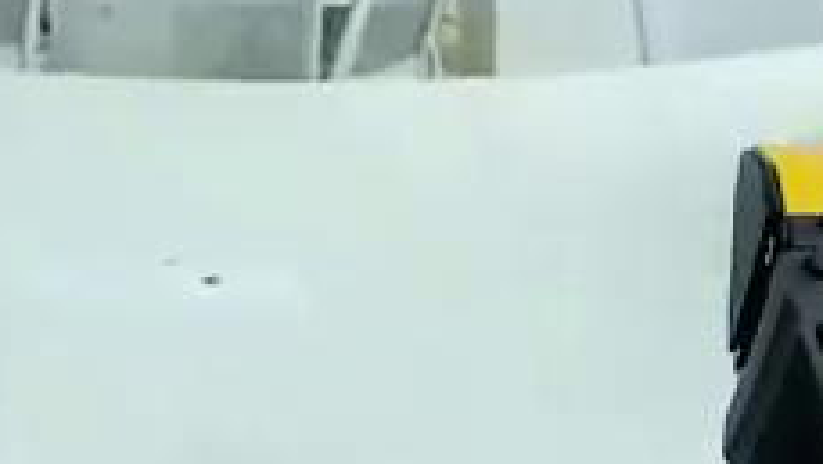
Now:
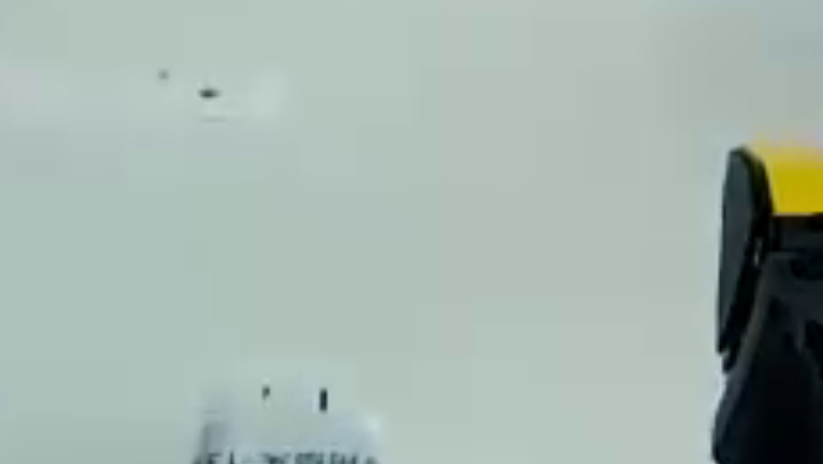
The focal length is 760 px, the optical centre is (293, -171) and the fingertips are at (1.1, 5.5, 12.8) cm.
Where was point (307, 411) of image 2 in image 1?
out of view
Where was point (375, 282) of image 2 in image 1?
[364, 433]
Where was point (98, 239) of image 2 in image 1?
[116, 402]
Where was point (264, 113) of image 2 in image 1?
[260, 293]
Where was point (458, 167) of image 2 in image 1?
[437, 338]
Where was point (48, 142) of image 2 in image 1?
[63, 319]
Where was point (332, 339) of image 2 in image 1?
out of view
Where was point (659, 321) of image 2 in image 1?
[640, 442]
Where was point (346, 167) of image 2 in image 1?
[336, 340]
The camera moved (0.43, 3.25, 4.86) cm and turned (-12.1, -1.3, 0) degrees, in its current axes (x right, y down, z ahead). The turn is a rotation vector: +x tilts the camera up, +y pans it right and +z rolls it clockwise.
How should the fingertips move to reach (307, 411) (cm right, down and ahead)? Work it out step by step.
Same point in image 1: out of view, so can't triangulate
Estimated depth ≈ 11.9 cm
Right of the camera ≈ 0.3 cm
Down from the camera ≈ 11.6 cm
From the fingertips = (right, down, depth) - fingertips = (0.3, 11.6, 11.9) - (1.1, 5.5, 12.8) = (-0.8, 6.1, -0.9) cm
Between the fingers? no
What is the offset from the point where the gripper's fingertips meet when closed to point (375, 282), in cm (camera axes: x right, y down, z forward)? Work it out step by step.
Same point in image 1: (364, 433)
Lens distortion: too large to triangulate
Estimated depth ≈ 22.4 cm
Right of the camera ≈ 2.8 cm
Down from the camera ≈ 15.4 cm
From the fingertips = (right, down, depth) - fingertips = (2.8, 15.4, 22.4) - (1.1, 5.5, 12.8) = (1.7, 9.9, 9.6) cm
Between the fingers? no
